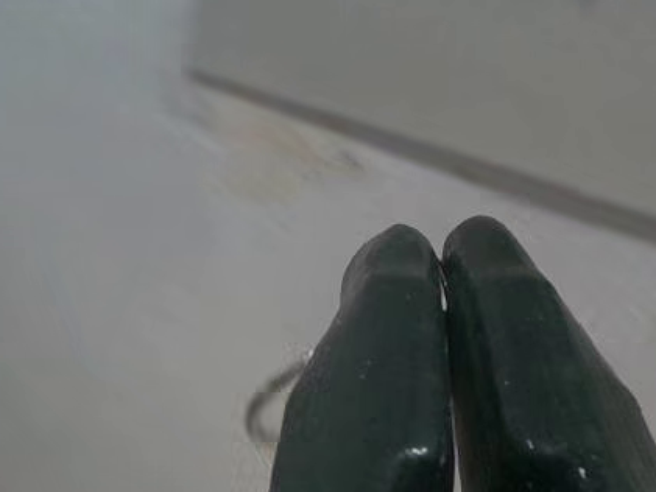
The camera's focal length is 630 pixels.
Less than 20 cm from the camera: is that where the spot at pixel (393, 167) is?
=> No
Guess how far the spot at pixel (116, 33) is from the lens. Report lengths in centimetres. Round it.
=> About 32 cm
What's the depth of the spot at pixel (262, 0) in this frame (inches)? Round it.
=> About 11 in
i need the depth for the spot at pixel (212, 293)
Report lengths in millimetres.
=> About 358 mm
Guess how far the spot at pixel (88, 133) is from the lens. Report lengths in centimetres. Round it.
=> About 36 cm
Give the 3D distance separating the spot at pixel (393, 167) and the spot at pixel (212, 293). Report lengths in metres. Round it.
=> About 0.14 m
